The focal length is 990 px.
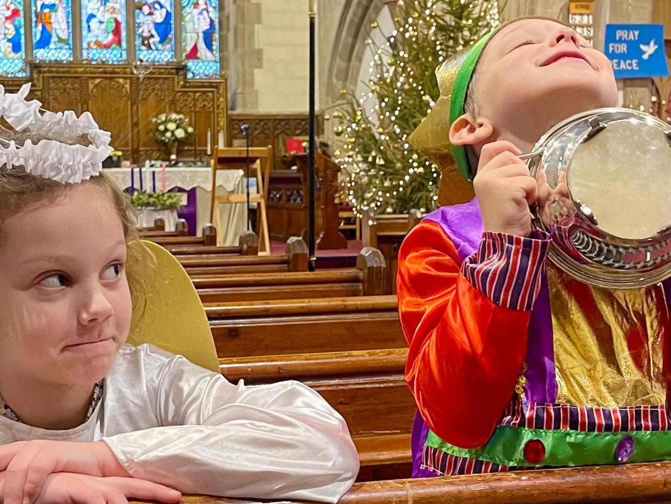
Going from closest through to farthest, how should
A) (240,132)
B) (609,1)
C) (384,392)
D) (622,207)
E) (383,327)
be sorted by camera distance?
(622,207)
(384,392)
(383,327)
(609,1)
(240,132)

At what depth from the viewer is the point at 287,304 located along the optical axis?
281 cm

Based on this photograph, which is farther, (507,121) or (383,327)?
(383,327)

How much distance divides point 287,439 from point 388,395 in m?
1.42

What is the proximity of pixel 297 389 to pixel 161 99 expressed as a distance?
1349 cm

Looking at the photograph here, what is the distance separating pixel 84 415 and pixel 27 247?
272mm

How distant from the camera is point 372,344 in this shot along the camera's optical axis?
290 cm

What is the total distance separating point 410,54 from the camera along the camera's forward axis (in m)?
7.60

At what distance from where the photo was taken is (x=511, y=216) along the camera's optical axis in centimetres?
112

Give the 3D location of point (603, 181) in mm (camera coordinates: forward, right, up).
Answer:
(1109, 290, 77)

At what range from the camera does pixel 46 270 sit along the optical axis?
1.11 m

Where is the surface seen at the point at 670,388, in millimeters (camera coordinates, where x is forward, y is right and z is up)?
(1344, 437, -179)

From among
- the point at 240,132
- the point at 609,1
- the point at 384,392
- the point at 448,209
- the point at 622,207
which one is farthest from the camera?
the point at 240,132

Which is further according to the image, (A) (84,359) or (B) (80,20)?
(B) (80,20)

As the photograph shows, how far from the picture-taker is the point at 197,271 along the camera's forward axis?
4204 mm

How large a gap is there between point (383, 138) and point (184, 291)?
21.7 feet

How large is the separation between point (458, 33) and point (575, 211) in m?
6.67

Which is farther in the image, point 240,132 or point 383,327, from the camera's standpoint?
point 240,132

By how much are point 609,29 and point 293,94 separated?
7699mm

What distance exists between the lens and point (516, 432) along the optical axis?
125 cm

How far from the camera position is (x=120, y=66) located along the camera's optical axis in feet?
46.6

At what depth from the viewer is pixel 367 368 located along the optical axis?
2.25 metres

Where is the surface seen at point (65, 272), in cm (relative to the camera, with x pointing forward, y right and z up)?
(112, -31, -2)
